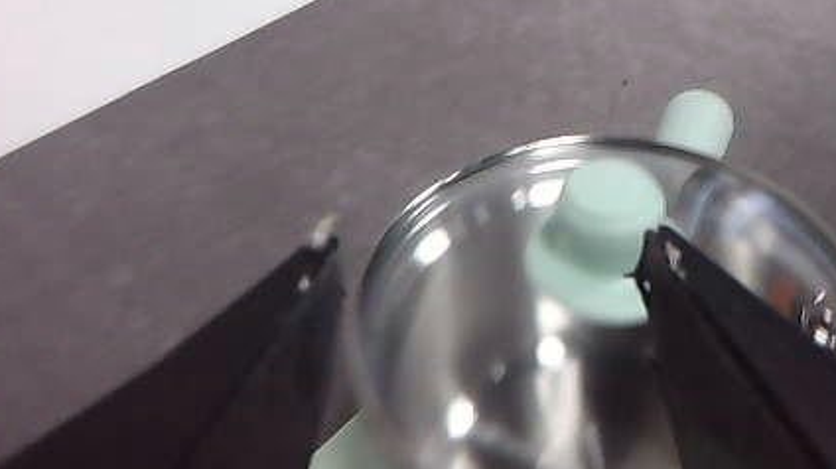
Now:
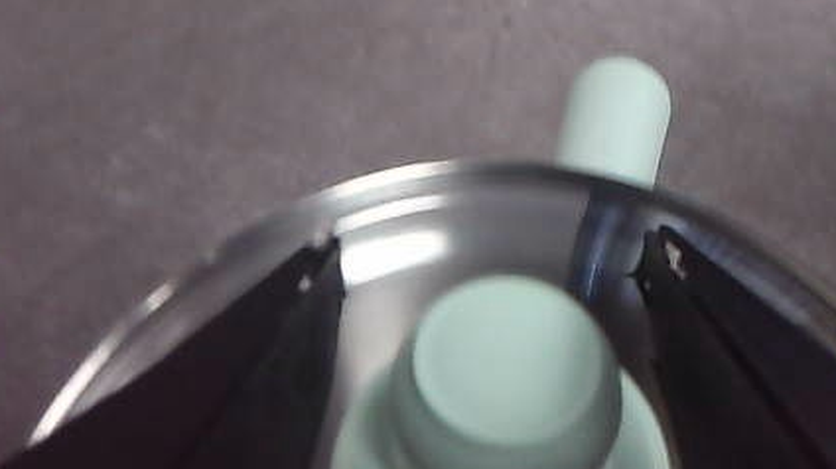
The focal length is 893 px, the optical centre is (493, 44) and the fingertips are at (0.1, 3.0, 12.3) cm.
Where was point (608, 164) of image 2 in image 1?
[685, 145]
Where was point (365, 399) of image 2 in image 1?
[542, 225]
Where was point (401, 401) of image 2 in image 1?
[563, 211]
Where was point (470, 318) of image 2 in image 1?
[600, 172]
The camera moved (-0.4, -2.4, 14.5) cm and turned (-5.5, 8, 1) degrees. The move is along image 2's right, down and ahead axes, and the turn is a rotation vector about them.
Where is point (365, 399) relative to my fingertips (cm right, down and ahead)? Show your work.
Same point in image 1: (542, 225)
Lens distortion: small
Without the rotation = (542, 225) rotated by (5.5, -8, -1) degrees = (420, 138)
Parallax in y = 138 - 399 = -261 px
Pixels from centre = 138 - 44 = 94 px
Depth = (focal length · move down - pixels from centre · move ahead) / parallax = (893 · (-2.4) - 94 · 14.5) / (-261) = (-2143.2 - 1363) / (-261) = -3506.2 / (-261) = 13.4 cm
Right of the camera = (x - centre x) · depth / focal length = (365 - 493) · 13.4 / 893 = -1.9 cm
Down from the camera = (y - centre y) · depth / focal length = (399 - 44) · 13.4 / 893 = 5.3 cm
From the fingertips = (right, down, depth) - fingertips = (-1.9, 5.3, 13.4) - (0.1, 3.0, 12.3) = (-2.0, 2.3, 1.1) cm
Between the fingers? no
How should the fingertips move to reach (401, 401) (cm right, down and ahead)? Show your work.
Same point in image 1: (563, 211)
Lens distortion: small
Without the rotation = (563, 211) rotated by (5.5, -8, -1) degrees = (440, 123)
Parallax in y = 123 - 401 = -278 px
Pixels from centre = 123 - 44 = 79 px
Depth = (focal length · move down - pixels from centre · move ahead) / parallax = (893 · (-2.4) - 79 · 14.5) / (-278) = (-2143.2 - 1145.5) / (-278) = -3288.7 / (-278) = 11.8 cm
Right of the camera = (x - centre x) · depth / focal length = (401 - 493) · 11.8 / 893 = -1.2 cm
Down from the camera = (y - centre y) · depth / focal length = (401 - 44) · 11.8 / 893 = 4.7 cm
From the fingertips = (right, down, depth) - fingertips = (-1.2, 4.7, 11.8) - (0.1, 3.0, 12.3) = (-1.3, 1.7, -0.5) cm
Between the fingers? maybe
